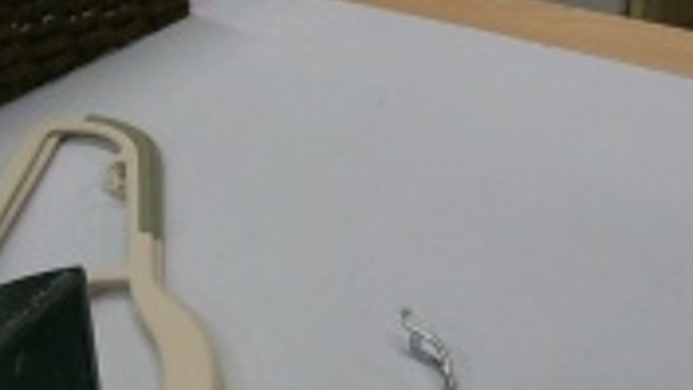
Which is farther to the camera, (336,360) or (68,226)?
(68,226)

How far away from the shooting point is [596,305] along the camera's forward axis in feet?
1.034

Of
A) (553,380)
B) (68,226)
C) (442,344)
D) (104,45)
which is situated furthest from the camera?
(104,45)

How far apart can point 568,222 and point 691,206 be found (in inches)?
2.09

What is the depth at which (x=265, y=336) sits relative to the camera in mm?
326

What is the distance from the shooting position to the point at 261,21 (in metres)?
0.564

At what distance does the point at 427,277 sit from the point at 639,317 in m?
0.084

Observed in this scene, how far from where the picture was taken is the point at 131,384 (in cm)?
31.3

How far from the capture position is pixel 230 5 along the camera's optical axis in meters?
0.590

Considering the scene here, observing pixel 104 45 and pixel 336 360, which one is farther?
pixel 104 45

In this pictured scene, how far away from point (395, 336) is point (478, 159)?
0.398ft

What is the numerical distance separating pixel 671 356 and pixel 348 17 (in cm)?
33.3

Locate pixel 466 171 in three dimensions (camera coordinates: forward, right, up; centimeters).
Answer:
(39.9, 5.7, 1.1)

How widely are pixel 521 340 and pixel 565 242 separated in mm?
60

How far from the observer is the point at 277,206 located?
394 millimetres

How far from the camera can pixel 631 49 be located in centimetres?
51.0

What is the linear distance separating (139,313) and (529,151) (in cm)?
19.2

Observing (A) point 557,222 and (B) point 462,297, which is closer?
(B) point 462,297

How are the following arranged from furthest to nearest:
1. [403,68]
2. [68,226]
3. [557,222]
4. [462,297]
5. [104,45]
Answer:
[104,45]
[403,68]
[68,226]
[557,222]
[462,297]

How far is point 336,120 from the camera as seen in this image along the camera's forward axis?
1.480 ft

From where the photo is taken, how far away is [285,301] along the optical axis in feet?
1.114

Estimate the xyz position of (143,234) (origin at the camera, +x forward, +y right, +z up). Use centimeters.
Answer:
(37.8, -8.7, -1.8)

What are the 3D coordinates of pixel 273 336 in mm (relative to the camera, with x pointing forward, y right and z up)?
(325, -27, -54)
